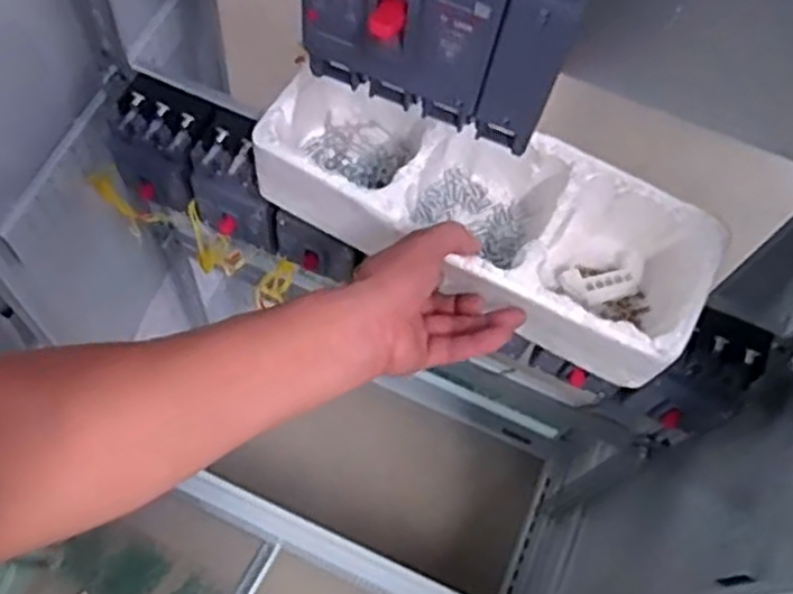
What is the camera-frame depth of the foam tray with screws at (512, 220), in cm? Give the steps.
Edges: (269, 106), (697, 321)
Real size across the line of sight ≈ 36.7 cm
Size in the image = √((697 − 269)² + (321 − 106)²) = 479 px
Focal length ≈ 820 px
Distance from the camera = focal length × real size / size in the image = 820 × 36.7 / 479 = 62.8 cm
